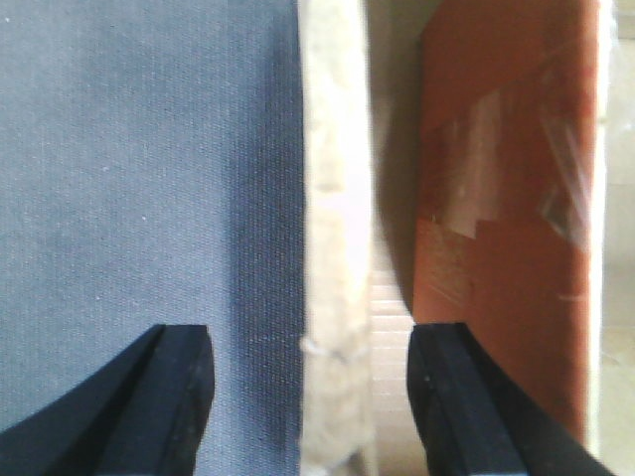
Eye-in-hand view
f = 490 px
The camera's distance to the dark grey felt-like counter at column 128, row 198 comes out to 24.3 cm.
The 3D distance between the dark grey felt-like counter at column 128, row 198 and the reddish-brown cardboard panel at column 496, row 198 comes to 17.8 cm.
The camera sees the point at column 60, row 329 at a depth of 24.7 cm.
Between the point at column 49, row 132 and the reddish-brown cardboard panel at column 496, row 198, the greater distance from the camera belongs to the point at column 49, row 132.
